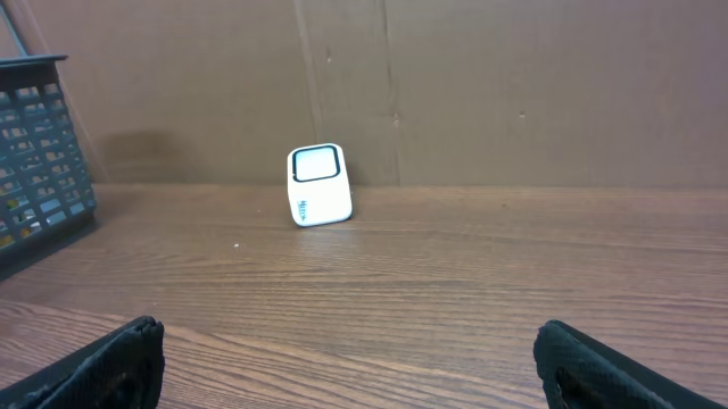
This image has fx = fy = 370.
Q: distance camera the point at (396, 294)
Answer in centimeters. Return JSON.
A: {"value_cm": 39.1}
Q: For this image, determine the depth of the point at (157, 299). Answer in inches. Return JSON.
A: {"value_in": 17.1}
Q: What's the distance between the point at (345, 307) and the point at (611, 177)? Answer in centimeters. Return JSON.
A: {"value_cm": 44.3}
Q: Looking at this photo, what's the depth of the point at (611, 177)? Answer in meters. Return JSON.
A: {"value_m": 0.541}
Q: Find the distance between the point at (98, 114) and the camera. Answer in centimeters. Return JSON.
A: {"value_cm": 82.7}
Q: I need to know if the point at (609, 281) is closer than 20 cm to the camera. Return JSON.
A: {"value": false}
